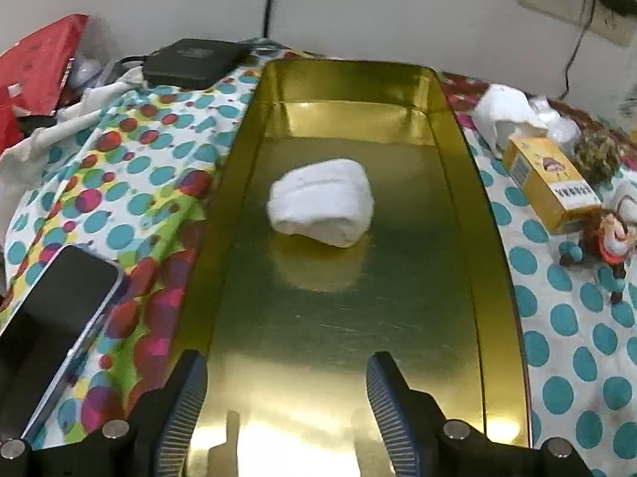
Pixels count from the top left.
Compared with the white rolled cloth near (322, 202), the dark phone sits to the left in the photo.
Sliding the dark phone over to the white rolled cloth near (322, 202) would move it in the image in this vertical direction: up.
